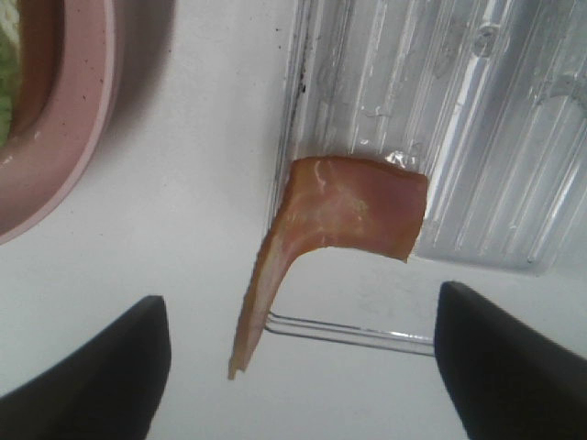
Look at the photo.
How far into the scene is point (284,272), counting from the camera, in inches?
Approx. 7.3in

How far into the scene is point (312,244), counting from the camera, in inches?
Approx. 7.7in

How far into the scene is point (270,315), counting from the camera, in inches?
Approx. 9.1in

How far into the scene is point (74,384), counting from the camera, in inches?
Approx. 3.0in

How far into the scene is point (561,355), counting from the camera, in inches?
Approx. 3.3in

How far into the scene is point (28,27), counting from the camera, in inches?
Approx. 5.9in

